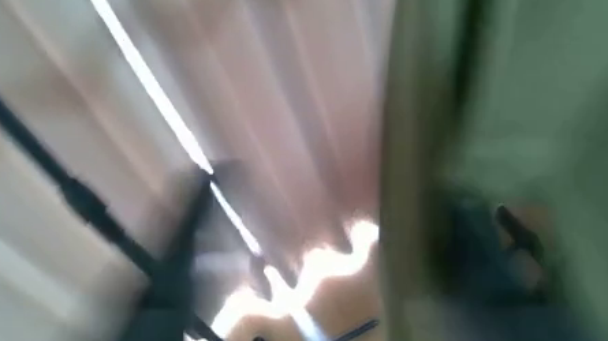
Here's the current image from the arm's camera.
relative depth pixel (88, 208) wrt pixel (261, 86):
-13.9 inches.
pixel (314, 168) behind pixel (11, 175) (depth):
7.5 inches.
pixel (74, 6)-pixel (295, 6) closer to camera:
Pixel (74, 6).
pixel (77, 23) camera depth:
25.2 inches.
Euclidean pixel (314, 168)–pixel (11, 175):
23.0 inches.
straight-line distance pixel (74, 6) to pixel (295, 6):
13.2 inches.
